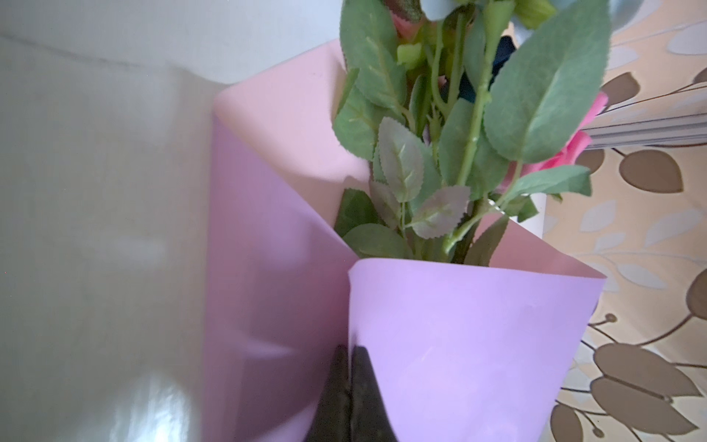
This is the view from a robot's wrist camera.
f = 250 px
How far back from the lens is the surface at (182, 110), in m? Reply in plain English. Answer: The distance between the lens and the surface at (182, 110) is 0.078m.
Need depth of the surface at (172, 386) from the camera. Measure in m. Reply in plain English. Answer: From where the picture was taken, the surface at (172, 386) is about 0.083m away.
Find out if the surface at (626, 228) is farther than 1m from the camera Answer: no
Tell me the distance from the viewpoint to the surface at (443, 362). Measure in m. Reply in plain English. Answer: The camera's distance to the surface at (443, 362) comes out to 0.121m.
